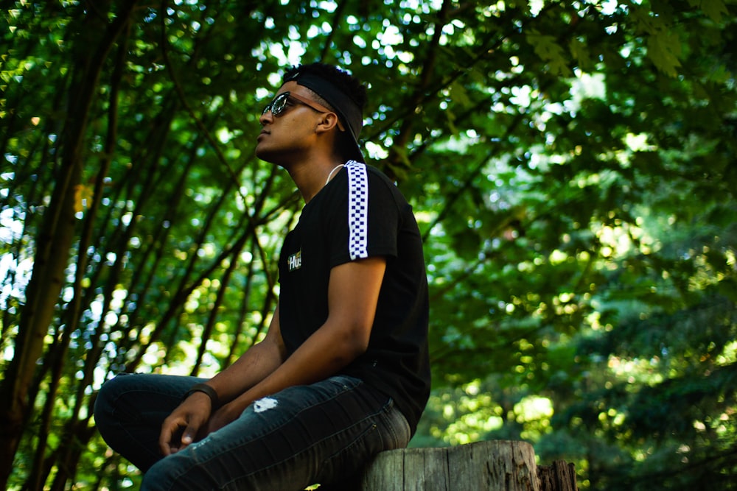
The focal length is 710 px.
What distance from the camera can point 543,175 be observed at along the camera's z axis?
5.03 m

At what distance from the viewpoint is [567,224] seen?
17.8ft

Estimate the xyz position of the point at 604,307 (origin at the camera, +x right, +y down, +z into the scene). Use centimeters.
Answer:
(521, 137, 1573)

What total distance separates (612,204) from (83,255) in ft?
11.7

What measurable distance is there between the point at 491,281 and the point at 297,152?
3388mm

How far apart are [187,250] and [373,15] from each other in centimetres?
298

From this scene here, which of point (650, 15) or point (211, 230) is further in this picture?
point (211, 230)

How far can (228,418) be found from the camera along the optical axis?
6.54ft

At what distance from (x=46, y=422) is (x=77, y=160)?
4.15 feet

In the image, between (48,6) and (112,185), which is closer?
(48,6)

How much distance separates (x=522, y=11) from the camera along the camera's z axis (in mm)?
3447

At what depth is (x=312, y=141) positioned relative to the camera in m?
2.45

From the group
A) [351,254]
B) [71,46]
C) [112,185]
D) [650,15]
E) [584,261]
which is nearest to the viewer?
[351,254]

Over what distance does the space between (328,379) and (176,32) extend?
310 cm

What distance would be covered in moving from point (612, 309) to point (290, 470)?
450 centimetres

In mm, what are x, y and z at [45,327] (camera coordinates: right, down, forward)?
(-1529, 387, 3373)

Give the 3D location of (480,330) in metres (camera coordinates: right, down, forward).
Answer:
(0.86, 0.66, 5.47)

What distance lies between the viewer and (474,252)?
5184mm

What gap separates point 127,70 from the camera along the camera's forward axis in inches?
154

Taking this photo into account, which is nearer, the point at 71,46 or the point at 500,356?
the point at 71,46

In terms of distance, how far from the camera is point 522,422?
1573cm

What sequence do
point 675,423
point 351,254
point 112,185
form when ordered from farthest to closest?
point 675,423 > point 112,185 > point 351,254

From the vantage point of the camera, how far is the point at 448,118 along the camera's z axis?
389 cm
